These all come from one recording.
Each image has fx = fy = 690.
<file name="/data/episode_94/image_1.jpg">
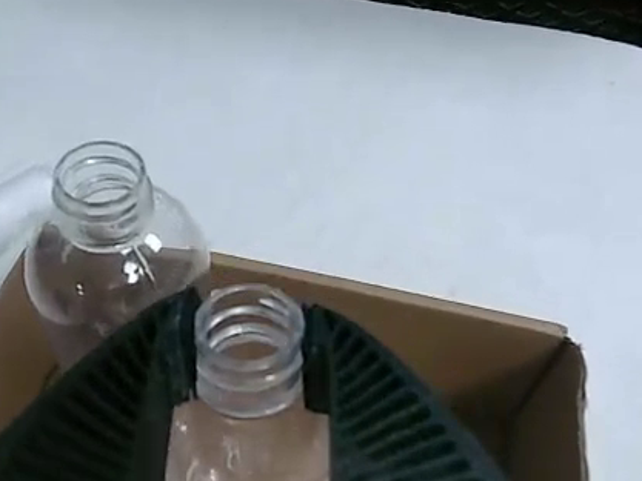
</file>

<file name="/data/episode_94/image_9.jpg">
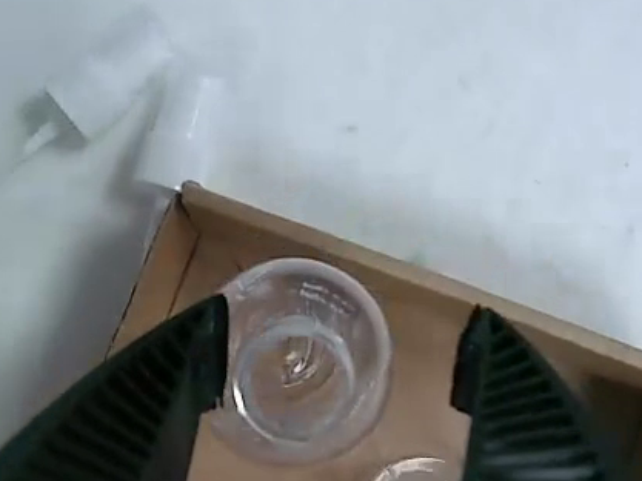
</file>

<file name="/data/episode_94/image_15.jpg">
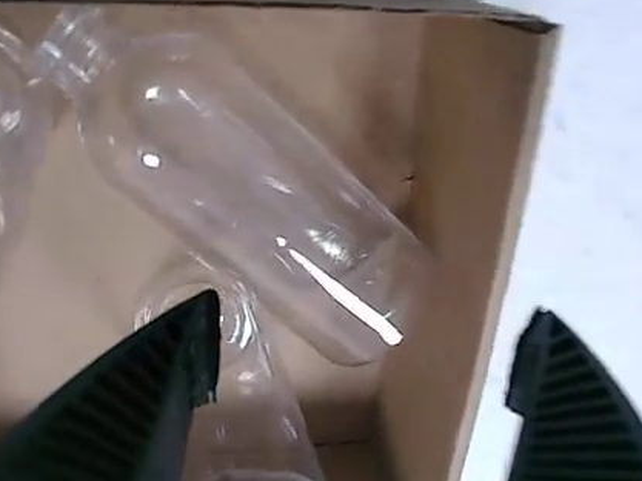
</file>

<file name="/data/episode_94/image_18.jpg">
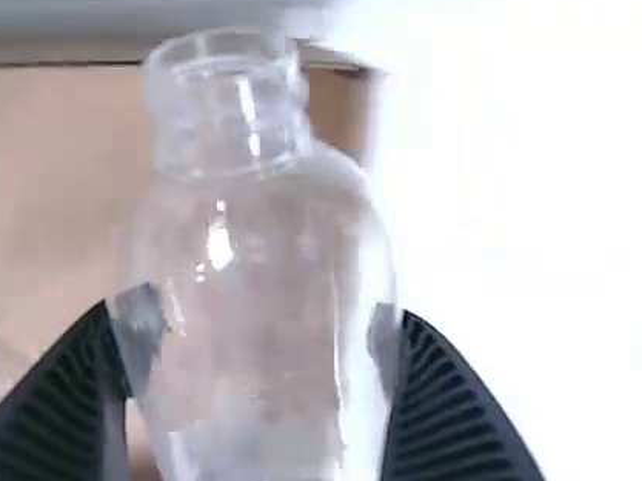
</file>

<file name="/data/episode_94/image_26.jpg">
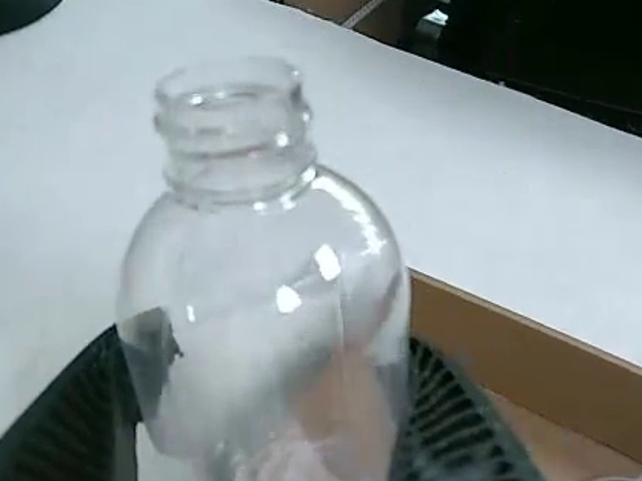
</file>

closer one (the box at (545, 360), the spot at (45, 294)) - the box at (545, 360)
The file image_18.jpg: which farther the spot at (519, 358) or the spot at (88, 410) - the spot at (519, 358)
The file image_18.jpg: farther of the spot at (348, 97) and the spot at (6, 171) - the spot at (348, 97)
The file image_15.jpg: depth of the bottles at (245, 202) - 20.4 centimetres
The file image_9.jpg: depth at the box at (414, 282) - 18.5 centimetres
